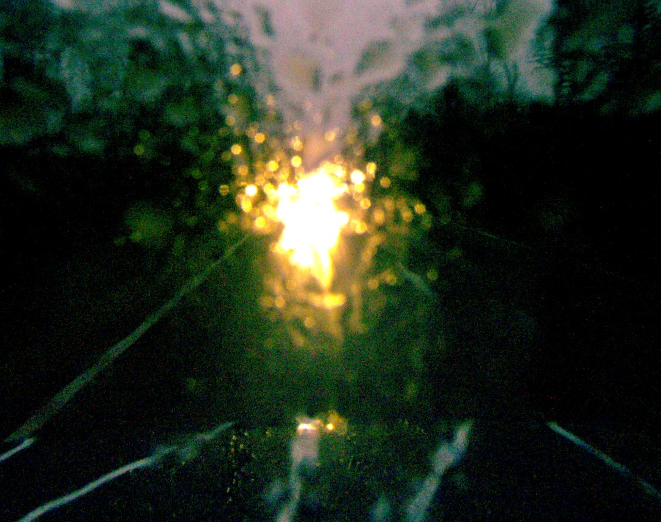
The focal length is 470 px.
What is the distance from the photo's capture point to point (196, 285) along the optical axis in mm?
7623

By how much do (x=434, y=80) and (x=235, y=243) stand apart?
4268 centimetres

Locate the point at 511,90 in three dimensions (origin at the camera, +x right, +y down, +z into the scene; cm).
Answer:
(1558, -1448, 3913)

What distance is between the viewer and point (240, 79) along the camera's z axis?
4777 centimetres

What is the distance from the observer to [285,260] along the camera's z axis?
9704mm

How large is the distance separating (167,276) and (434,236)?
7617mm

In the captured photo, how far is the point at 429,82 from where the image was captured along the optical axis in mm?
49907

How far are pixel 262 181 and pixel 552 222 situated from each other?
180 ft

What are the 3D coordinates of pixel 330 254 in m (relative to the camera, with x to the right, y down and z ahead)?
(-0.01, -0.14, 10.21)

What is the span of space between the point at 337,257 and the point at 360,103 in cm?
7018

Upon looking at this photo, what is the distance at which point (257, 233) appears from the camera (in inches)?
579

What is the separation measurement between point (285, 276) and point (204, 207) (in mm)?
24311

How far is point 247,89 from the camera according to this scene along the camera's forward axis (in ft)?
155

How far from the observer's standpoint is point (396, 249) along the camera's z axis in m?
10.7

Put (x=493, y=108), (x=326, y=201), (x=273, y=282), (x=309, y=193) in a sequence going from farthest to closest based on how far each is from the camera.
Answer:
(x=493, y=108)
(x=326, y=201)
(x=309, y=193)
(x=273, y=282)

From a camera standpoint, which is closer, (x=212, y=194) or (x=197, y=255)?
(x=197, y=255)

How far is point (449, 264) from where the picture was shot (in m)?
9.14

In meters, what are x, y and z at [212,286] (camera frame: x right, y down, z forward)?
(-1.89, 0.41, 7.65)

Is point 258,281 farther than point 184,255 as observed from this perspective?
No

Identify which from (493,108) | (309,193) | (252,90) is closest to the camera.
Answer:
(309,193)

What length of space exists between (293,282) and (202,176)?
3120cm

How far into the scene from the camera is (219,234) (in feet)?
49.8
